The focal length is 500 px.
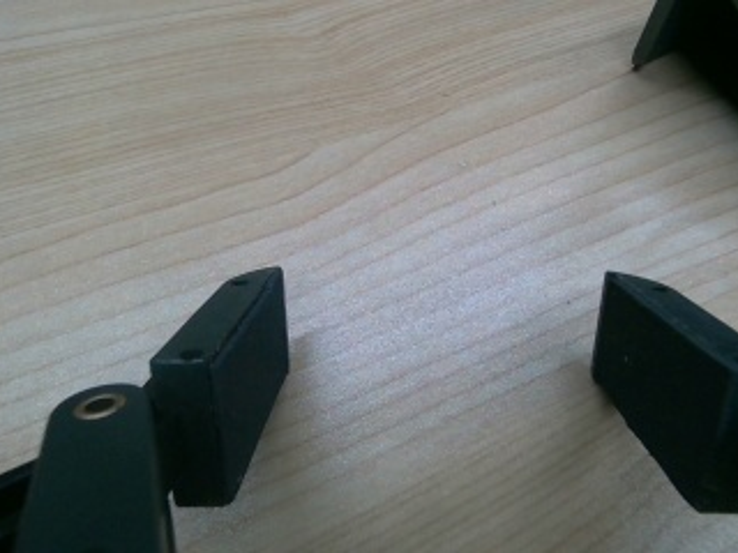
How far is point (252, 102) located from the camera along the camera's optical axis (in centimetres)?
14.8

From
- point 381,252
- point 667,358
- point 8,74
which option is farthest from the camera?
point 8,74

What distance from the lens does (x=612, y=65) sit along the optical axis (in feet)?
0.50

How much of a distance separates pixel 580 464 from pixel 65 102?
16.7cm

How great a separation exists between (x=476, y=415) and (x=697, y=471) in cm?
4.4

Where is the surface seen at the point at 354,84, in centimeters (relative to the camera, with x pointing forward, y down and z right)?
(15.1, -5.8, -0.4)

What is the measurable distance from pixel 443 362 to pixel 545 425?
0.96 inches

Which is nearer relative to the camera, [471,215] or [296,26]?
[471,215]

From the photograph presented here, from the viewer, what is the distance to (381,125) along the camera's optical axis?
0.14 m

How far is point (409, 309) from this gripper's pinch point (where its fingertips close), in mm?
6

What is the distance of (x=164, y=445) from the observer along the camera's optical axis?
0.215ft

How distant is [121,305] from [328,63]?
94 millimetres

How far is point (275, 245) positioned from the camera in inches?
4.90

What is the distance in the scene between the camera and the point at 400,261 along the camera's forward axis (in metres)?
0.12

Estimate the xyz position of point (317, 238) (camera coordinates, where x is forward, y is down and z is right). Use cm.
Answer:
(12.5, -0.9, -1.3)

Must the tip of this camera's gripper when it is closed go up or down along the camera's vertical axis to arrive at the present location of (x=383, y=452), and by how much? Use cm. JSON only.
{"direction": "down", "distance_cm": 2.8}

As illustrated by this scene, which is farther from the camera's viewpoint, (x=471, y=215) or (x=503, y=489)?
(x=471, y=215)

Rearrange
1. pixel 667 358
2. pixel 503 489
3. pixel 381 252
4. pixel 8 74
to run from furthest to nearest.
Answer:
pixel 8 74 → pixel 381 252 → pixel 503 489 → pixel 667 358

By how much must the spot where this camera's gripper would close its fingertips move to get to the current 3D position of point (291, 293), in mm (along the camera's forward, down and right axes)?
(5, -4, -33)

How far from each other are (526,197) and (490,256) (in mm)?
21

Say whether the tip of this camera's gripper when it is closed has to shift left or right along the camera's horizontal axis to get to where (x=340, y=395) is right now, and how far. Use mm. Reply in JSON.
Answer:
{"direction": "left", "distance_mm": 21}

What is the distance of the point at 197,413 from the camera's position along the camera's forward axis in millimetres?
65

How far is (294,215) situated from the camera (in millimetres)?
129

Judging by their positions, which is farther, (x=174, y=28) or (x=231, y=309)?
(x=174, y=28)

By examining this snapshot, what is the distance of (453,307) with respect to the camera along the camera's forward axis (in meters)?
0.12

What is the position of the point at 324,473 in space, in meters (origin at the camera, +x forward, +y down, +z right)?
(0.099, 0.039, -0.009)

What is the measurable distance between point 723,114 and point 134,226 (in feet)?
0.55
